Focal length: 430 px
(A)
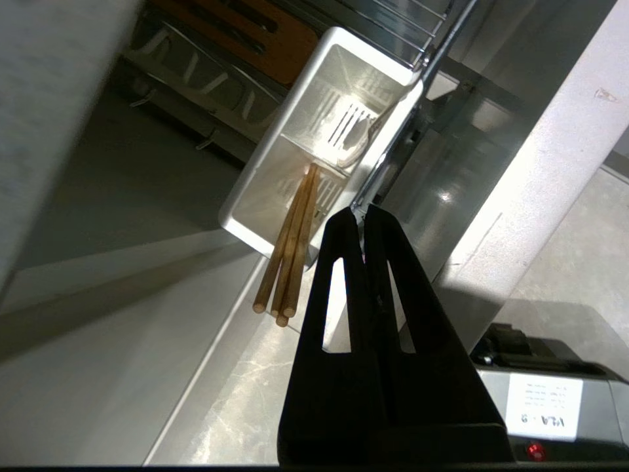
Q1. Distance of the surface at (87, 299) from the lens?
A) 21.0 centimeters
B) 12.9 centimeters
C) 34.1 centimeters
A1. A

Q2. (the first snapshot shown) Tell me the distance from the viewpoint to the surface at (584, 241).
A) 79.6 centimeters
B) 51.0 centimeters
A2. A

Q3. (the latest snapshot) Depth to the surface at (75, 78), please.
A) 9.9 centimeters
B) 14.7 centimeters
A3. A

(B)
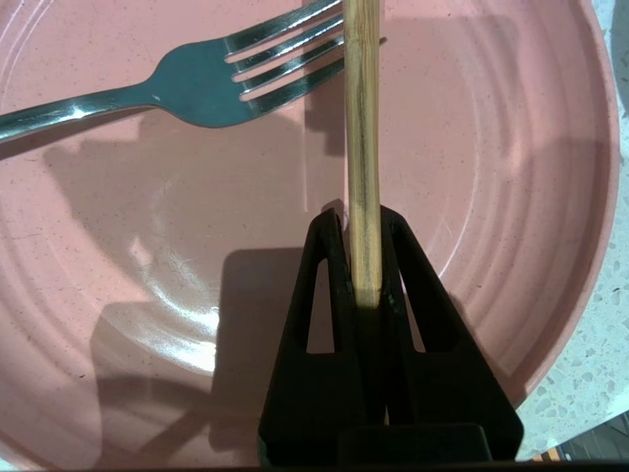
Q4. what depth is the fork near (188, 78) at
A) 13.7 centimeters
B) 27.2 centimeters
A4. A

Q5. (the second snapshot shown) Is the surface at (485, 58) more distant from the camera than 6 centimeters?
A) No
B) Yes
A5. B

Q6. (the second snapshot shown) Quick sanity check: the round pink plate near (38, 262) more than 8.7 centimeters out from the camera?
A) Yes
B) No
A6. A

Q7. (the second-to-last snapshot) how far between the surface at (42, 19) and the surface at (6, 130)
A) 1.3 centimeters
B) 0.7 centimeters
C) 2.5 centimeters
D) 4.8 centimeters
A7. C

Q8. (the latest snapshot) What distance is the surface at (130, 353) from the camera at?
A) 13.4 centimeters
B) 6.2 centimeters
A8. A

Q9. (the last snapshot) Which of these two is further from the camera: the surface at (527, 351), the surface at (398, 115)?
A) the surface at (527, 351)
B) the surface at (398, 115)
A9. B

